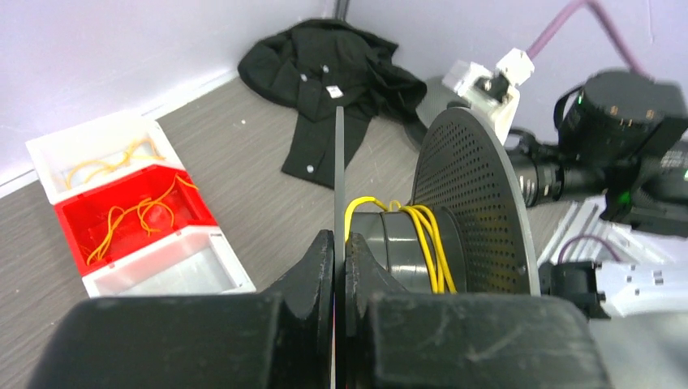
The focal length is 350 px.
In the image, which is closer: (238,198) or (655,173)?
(655,173)

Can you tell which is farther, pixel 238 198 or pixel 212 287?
pixel 238 198

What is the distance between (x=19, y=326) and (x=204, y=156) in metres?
0.355

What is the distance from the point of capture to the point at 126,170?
1.712 feet

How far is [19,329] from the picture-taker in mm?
466

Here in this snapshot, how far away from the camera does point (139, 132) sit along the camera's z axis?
23.93 inches

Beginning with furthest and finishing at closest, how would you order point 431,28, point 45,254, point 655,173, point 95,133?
point 431,28 → point 95,133 → point 45,254 → point 655,173

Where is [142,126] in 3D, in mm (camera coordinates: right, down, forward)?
(-349, -121, 604)

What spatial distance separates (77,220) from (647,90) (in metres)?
0.665

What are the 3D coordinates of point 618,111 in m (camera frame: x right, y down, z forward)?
(0.193, -0.060, 0.243)

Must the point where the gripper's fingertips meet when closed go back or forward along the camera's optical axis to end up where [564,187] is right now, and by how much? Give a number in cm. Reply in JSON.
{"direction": "forward", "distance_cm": 15.5}

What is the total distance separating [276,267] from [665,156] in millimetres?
496

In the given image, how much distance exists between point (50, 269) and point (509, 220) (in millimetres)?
629

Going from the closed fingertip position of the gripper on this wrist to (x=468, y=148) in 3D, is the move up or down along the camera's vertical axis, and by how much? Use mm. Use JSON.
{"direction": "up", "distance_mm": 40}

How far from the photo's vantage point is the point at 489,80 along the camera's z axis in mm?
267

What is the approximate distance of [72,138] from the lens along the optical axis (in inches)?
21.58

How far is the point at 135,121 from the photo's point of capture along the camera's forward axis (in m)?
0.592

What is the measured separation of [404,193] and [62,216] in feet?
1.797

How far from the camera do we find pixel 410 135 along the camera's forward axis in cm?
76.2

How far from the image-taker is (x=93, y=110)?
1.975ft

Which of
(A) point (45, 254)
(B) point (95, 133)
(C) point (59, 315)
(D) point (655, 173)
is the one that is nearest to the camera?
(D) point (655, 173)

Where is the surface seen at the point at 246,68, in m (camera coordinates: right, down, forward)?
(-0.205, -0.269, 0.733)

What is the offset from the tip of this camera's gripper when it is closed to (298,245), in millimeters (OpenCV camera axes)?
(-75, 65, 448)

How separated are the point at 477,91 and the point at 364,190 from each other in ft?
1.356

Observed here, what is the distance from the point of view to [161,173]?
54.9cm

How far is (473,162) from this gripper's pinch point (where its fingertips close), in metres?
0.070

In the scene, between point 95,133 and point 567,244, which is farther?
point 567,244
